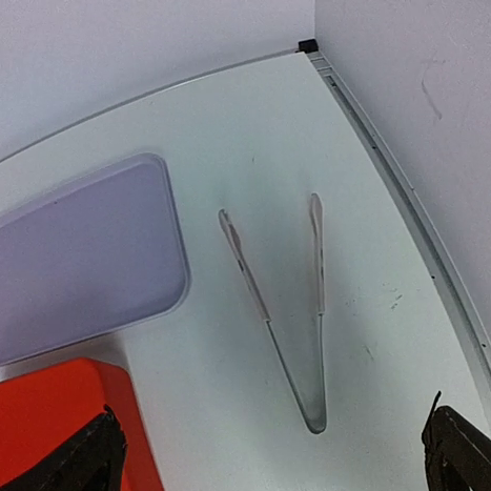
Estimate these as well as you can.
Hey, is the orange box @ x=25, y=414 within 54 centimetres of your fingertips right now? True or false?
true
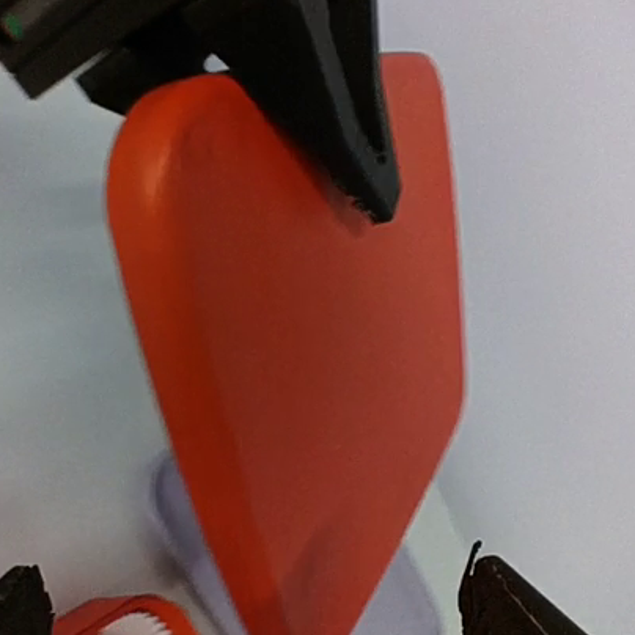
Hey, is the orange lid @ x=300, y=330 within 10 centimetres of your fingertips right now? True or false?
true
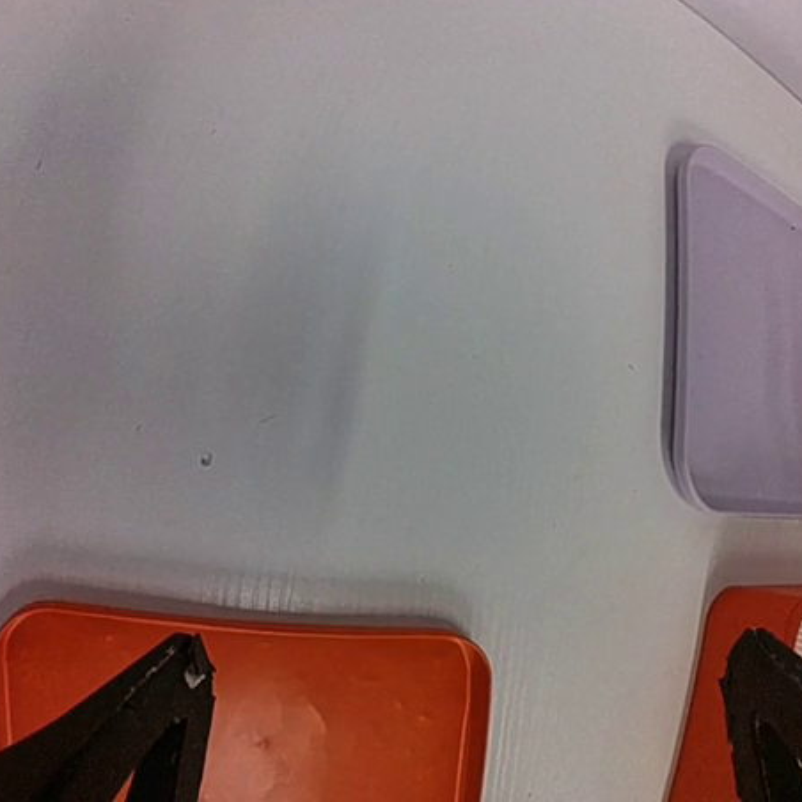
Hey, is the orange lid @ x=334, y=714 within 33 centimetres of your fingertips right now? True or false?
true
